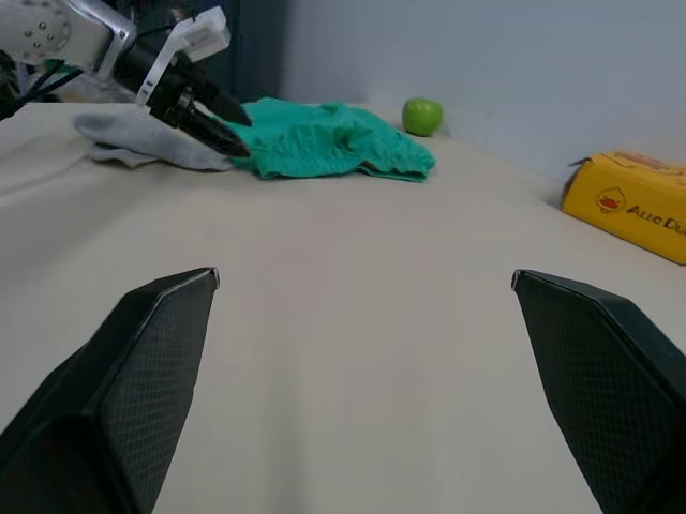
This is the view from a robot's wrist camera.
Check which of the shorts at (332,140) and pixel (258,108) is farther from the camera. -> pixel (258,108)
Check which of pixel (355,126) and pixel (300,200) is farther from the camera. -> pixel (355,126)
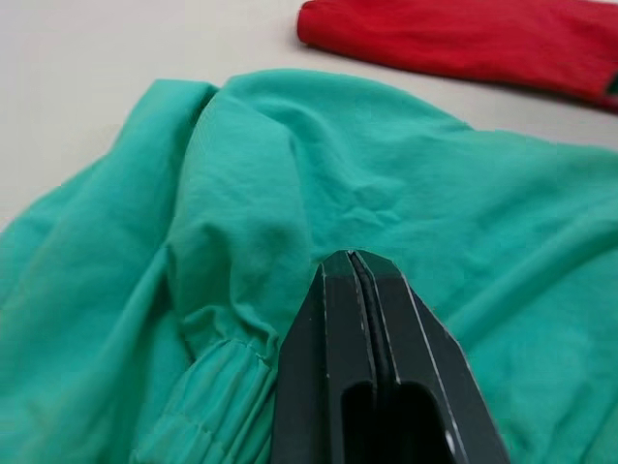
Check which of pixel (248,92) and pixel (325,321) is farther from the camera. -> pixel (248,92)
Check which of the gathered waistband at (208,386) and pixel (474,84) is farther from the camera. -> pixel (474,84)
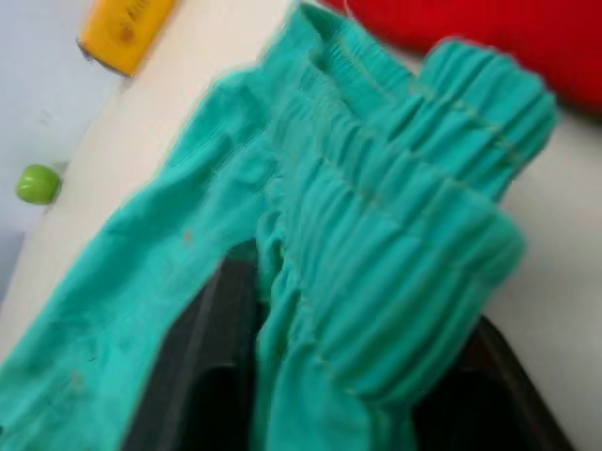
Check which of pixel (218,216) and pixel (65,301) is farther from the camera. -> pixel (65,301)
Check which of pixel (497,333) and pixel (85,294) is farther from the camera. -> pixel (85,294)
